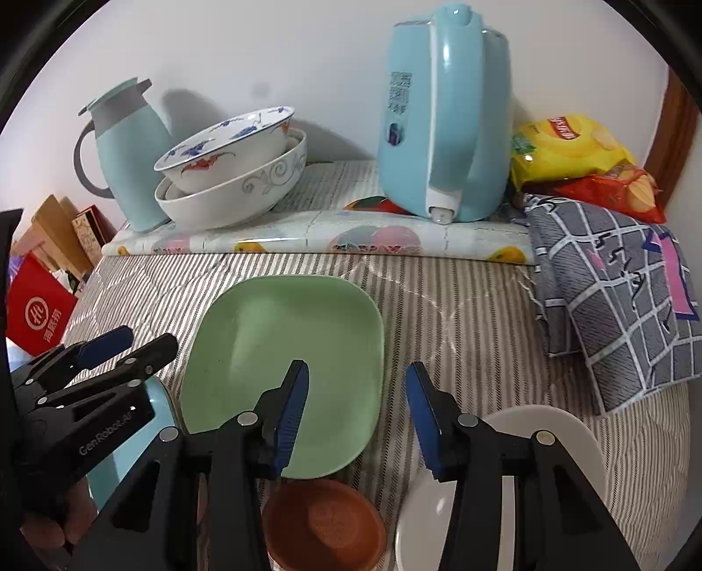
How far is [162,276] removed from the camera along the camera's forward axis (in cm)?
26.6

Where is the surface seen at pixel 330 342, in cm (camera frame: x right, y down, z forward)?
(-2.0, 3.3, 20.4)

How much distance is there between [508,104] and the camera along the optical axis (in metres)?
0.166

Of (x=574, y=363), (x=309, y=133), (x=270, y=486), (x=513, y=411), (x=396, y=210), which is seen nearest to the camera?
(x=513, y=411)

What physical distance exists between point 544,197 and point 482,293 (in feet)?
0.354

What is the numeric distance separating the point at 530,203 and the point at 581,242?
57 millimetres

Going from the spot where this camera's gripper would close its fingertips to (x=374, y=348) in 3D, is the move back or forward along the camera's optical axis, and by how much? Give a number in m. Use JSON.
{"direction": "forward", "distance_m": 0.056}

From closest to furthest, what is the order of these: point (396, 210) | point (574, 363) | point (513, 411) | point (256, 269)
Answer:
point (513, 411), point (574, 363), point (256, 269), point (396, 210)

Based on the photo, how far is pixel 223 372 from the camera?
191mm

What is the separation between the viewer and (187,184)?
8.47 inches

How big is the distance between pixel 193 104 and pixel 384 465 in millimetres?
510

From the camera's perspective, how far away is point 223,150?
0.643 ft

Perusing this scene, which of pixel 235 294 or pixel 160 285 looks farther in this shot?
pixel 160 285

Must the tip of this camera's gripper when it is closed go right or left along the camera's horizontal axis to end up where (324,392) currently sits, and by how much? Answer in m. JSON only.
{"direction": "left", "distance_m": 0.024}

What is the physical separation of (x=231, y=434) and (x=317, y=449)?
114 mm

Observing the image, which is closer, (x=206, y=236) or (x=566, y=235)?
(x=566, y=235)

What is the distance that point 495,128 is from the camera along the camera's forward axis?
17.6cm

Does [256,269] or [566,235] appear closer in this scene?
[566,235]

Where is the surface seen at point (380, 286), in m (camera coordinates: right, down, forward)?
(0.020, -0.011, 0.228)

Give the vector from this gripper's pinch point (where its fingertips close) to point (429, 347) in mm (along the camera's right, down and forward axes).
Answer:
(53, -1, 65)

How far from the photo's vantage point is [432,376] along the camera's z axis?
182 millimetres

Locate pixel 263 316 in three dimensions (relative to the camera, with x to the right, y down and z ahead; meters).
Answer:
(-0.079, 0.015, 0.220)

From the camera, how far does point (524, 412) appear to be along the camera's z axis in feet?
0.347

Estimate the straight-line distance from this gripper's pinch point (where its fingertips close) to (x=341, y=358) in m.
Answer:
0.069

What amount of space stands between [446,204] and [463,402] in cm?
16.7

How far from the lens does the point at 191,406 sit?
155mm

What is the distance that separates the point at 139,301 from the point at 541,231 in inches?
16.66
